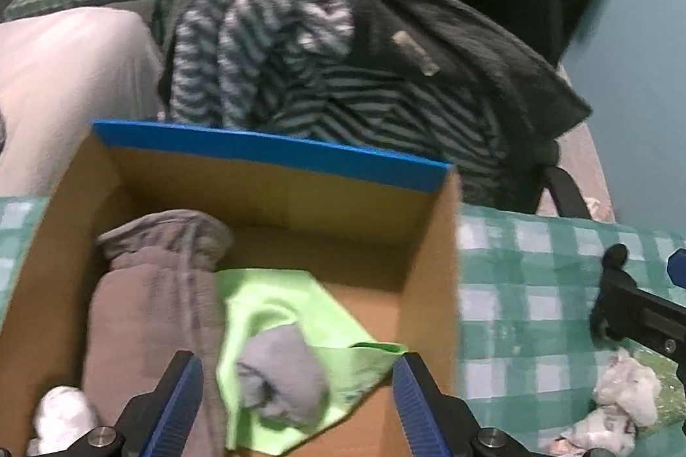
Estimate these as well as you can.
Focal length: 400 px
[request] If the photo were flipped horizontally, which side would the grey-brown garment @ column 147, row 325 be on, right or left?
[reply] right
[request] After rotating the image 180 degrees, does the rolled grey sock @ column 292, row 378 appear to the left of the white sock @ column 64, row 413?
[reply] yes
